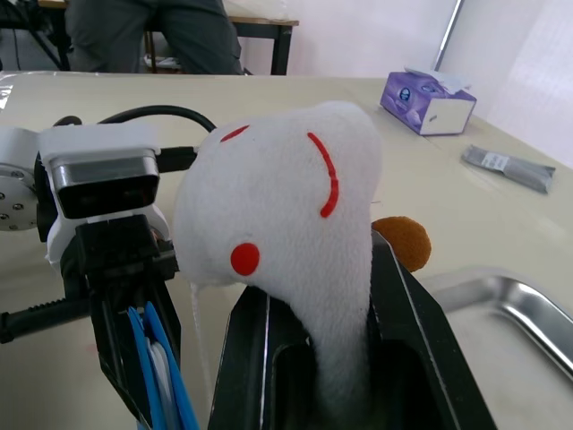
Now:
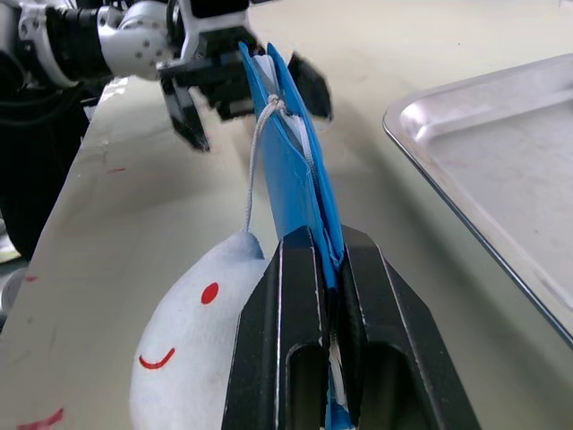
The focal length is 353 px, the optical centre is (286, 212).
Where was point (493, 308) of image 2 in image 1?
out of view
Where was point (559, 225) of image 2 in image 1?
out of view
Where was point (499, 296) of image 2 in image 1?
out of view
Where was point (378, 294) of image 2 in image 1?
on the gripper
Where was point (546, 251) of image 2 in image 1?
out of view
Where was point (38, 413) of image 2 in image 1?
out of view
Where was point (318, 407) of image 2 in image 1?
on the gripper
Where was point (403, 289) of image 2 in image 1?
on the gripper
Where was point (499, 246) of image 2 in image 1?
out of view
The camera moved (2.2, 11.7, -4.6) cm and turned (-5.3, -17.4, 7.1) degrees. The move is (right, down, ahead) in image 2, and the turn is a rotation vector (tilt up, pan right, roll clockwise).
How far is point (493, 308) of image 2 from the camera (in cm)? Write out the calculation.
Match in image 1: out of view, so can't triangulate
Depth: about 16.3 cm
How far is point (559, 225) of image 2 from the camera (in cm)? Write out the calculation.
Match in image 1: out of view, so can't triangulate
Depth: about 19.2 cm
